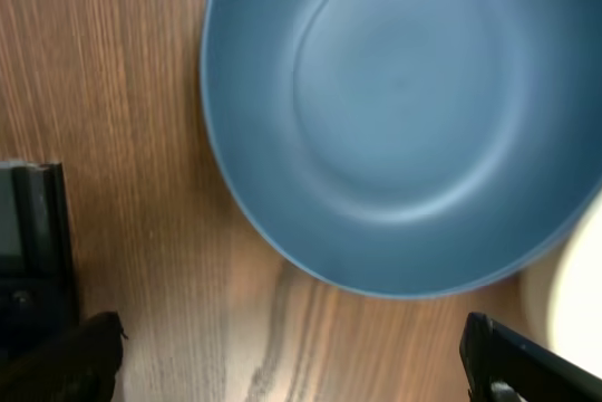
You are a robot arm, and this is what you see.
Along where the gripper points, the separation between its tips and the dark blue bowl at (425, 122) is 13cm.
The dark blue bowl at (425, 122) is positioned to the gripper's right.
